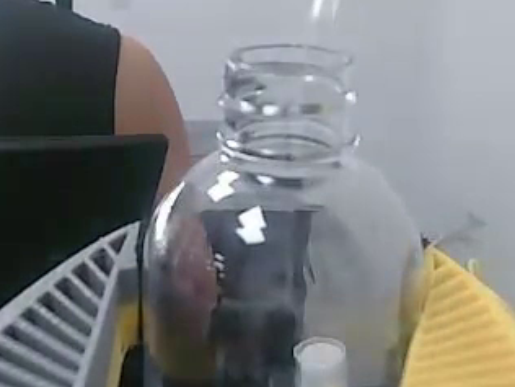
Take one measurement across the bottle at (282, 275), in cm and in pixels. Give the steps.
Physical span: about 4.4 cm
Edges: (144, 275), (421, 275)
Span in pixels = 421 - 144 = 277 px
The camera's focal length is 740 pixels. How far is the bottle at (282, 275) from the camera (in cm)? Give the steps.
Distance from the camera = focal length * physical span / span in pixels = 740 * 4.4 / 277 = 11.8 cm
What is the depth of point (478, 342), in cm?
10.0
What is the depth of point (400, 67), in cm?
190.2
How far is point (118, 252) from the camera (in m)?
0.12
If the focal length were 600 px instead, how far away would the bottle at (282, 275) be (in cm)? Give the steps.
Distance from the camera = focal length * physical span / span in pixels = 600 * 4.4 / 277 = 9.5 cm
